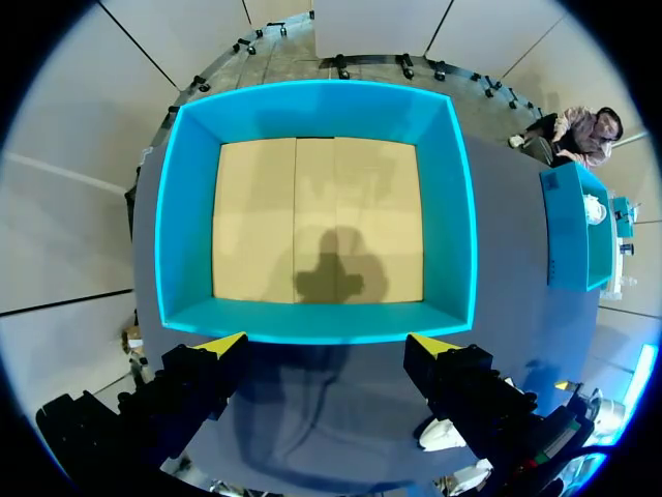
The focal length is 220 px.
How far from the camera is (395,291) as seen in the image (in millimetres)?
339

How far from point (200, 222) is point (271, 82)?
143.9 cm

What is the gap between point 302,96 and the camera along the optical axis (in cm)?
22.9

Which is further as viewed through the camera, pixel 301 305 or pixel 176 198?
pixel 301 305

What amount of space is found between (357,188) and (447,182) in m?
0.143

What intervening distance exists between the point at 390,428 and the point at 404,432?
0.149ft

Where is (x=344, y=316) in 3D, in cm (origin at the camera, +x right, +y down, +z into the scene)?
(2.1, 8.1, 27.4)

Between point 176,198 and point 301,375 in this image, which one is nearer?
point 176,198

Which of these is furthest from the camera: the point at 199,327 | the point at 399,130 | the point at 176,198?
the point at 399,130

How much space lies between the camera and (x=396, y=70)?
1.140 metres

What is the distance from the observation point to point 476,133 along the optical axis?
1131 mm

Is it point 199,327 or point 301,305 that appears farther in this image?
point 301,305

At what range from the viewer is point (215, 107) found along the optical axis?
0.223 meters

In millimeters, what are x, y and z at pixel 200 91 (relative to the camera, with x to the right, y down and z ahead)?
(-1023, -1285, 1148)

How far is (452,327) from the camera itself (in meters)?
0.204

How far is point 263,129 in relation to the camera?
306 mm

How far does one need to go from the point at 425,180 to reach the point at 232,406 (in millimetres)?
565

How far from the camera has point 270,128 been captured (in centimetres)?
30.5

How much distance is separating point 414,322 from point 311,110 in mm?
310

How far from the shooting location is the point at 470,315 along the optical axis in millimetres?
206

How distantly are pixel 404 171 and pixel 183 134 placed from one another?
35.3 centimetres

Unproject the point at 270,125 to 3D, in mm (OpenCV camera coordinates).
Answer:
(-93, -203, 296)

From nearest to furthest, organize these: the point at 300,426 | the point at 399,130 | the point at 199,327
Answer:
the point at 199,327, the point at 399,130, the point at 300,426
